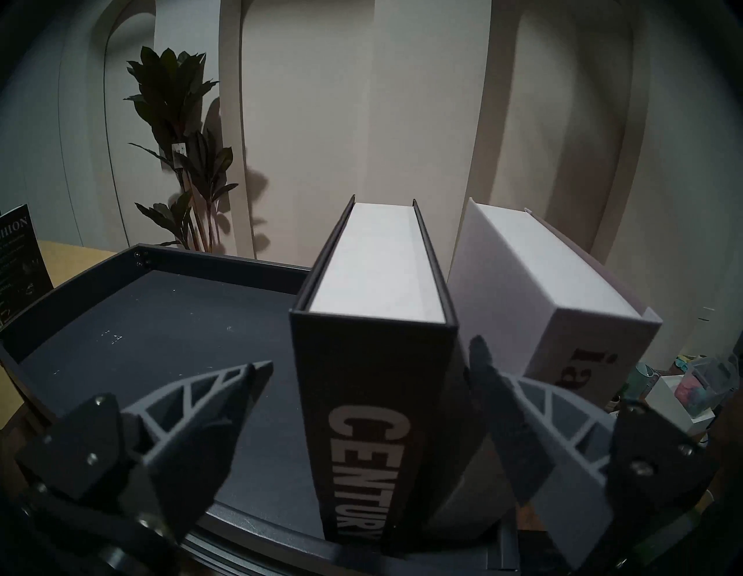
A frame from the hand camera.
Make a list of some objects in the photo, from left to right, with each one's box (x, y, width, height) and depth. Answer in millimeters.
- black tray: [0, 245, 498, 329]; 411 mm
- green potted plant: [126, 46, 111, 206]; 1109 mm
- black book: [290, 197, 167, 346]; 81 mm

